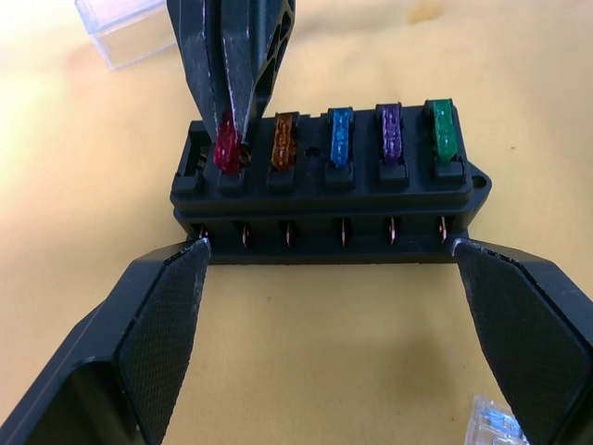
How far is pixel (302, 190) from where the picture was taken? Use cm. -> 11.0
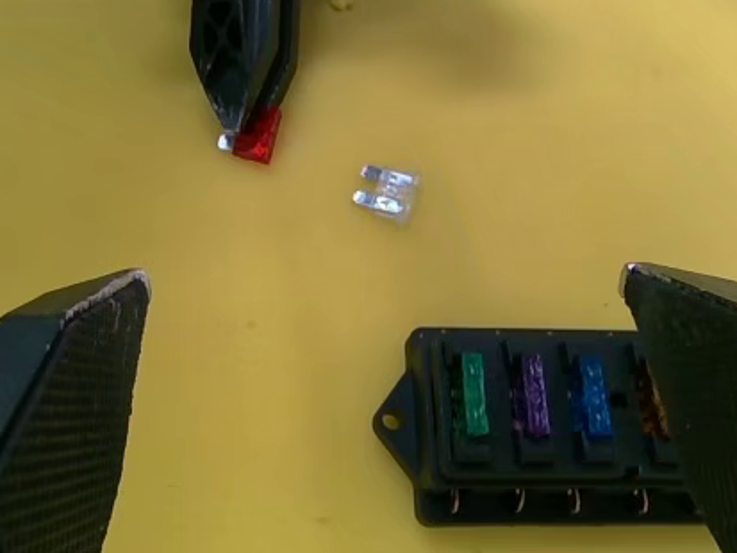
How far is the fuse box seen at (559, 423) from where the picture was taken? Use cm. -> 16.8
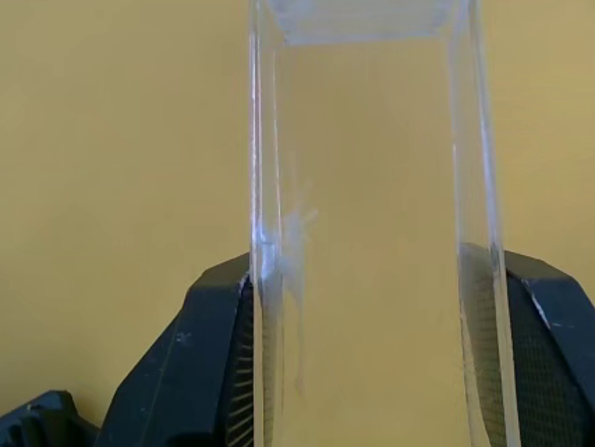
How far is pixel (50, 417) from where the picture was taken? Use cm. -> 16.5
